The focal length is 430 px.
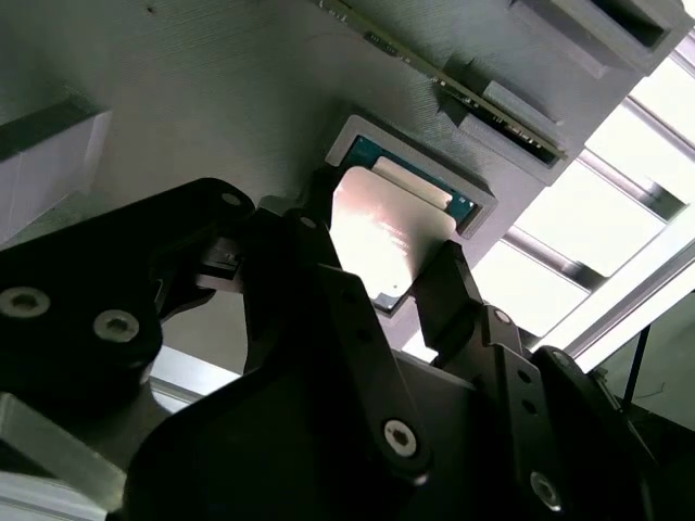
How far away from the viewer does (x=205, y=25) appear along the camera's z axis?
124mm

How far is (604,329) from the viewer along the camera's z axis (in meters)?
0.196

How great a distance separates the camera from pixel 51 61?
130 millimetres

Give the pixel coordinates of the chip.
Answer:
(368, 229)

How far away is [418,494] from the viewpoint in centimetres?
6.1

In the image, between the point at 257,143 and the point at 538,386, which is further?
the point at 257,143

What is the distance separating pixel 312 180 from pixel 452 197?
1.87 inches

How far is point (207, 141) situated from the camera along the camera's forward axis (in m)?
0.143

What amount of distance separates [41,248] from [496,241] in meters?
0.143

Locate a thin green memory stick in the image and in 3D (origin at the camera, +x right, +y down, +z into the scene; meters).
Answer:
(467, 98), at (0.033, -0.043, 0.116)

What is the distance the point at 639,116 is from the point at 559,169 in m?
0.046

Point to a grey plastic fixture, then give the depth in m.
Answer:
(218, 87), 0.134 m

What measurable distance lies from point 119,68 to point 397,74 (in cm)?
8.6

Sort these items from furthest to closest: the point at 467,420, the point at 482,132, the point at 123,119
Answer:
the point at 123,119 > the point at 482,132 > the point at 467,420

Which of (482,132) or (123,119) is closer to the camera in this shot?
(482,132)

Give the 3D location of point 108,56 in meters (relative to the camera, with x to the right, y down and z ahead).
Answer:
(-0.072, -0.061, 0.129)

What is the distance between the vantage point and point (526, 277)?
0.594 ft

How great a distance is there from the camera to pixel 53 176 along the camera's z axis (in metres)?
0.127

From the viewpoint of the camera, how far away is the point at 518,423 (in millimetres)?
78

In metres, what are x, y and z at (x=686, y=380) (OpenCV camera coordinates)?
(0.940, 0.337, 1.174)
